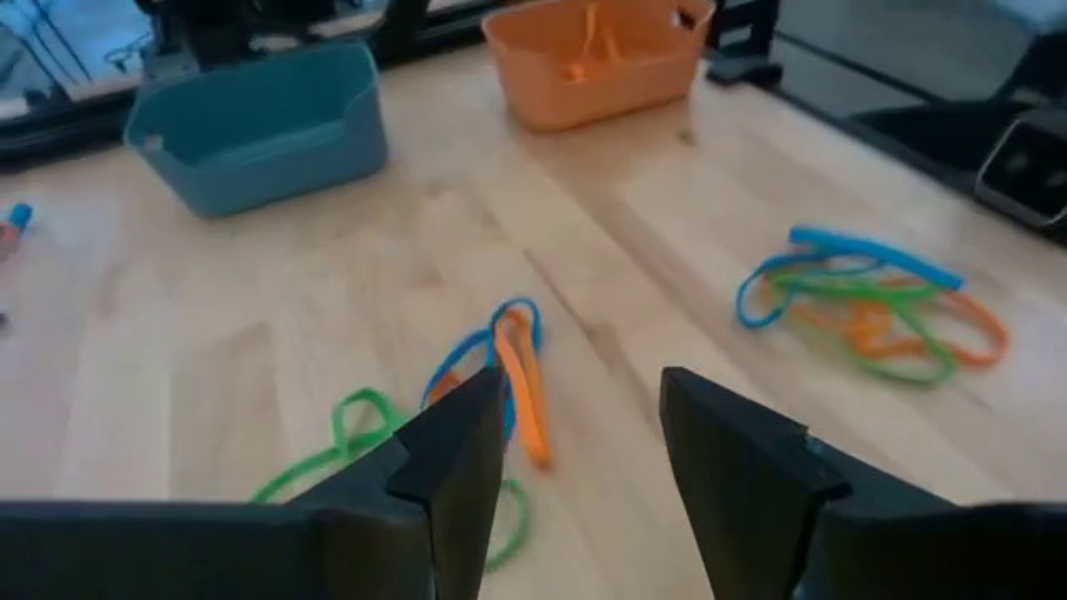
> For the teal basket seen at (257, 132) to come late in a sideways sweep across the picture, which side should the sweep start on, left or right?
right
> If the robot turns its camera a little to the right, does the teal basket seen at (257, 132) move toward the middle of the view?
no
